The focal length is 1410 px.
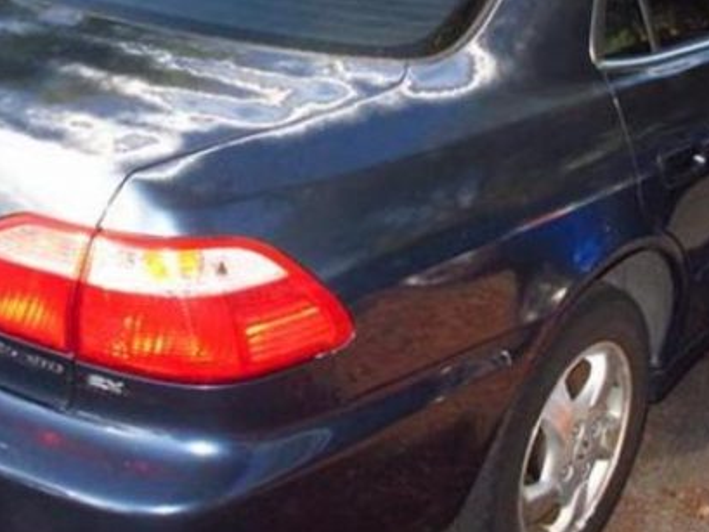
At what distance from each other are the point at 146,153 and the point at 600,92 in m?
1.08

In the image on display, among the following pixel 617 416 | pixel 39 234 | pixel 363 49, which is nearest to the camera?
pixel 39 234

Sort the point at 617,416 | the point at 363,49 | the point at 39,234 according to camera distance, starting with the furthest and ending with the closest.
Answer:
the point at 617,416 → the point at 363,49 → the point at 39,234

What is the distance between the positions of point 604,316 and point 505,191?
0.48 metres

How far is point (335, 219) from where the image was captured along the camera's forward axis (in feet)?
7.50

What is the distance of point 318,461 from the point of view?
2.29 metres

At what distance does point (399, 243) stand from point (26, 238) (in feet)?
2.01

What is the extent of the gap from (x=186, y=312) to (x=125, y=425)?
0.72 feet

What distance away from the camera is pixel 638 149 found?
2.95 m

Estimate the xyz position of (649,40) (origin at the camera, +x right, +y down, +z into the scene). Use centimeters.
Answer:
(65, -50, 308)

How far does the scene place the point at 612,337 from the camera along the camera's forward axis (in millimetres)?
2983

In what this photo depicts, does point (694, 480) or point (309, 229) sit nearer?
point (309, 229)

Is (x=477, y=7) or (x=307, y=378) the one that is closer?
(x=307, y=378)

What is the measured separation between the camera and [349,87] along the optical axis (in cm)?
250

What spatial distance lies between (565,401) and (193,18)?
1104 millimetres

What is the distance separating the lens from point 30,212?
7.20 ft

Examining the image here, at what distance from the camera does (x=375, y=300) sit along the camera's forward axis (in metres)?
2.33

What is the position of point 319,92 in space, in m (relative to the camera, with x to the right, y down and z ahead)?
(-0.06, -0.31, 2.47)

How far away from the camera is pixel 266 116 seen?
235cm

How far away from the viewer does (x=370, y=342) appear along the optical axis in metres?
2.34

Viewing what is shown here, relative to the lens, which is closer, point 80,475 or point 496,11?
point 80,475

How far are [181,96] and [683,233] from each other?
1.31 m

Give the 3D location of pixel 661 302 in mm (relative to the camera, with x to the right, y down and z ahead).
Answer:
(709, 83, 3263)
